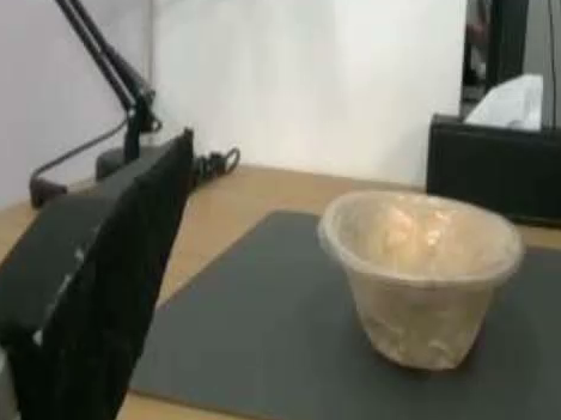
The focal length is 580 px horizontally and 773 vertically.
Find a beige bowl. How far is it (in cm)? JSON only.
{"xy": [408, 315], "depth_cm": 37.7}
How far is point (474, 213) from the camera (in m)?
0.507
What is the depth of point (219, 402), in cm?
36.8
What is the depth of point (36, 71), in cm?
99.7
